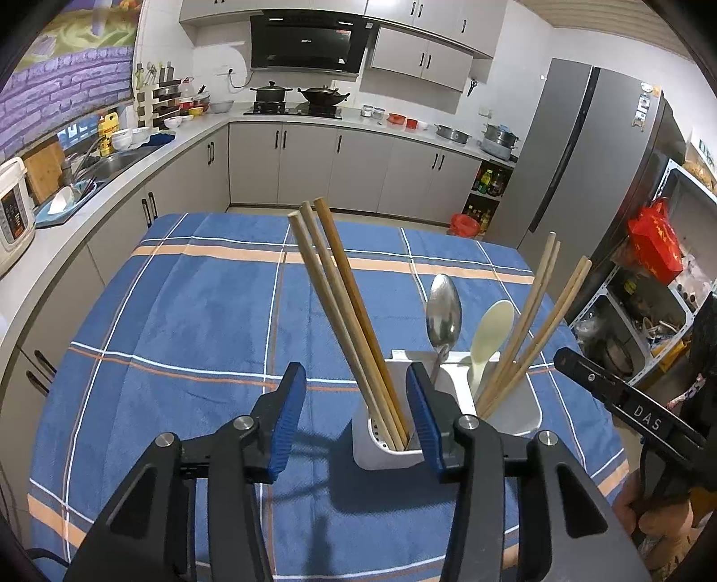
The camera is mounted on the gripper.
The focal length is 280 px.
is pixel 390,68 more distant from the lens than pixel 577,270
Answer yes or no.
yes
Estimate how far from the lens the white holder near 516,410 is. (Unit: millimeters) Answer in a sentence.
Looking through the camera, the white holder near 516,410 is about 212 mm away.
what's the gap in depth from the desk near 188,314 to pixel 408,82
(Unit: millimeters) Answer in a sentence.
How much farther pixel 408,82 is than the desk near 188,314 from the camera: 1505 mm.
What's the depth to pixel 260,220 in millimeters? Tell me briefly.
The camera's distance to pixel 260,220 comes out to 470 mm.
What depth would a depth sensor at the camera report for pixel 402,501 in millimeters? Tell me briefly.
The camera is separated from pixel 402,501 by 201 mm.
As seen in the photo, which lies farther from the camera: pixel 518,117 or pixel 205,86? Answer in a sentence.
Between pixel 518,117 and pixel 205,86, the one lying at greater depth is pixel 518,117.
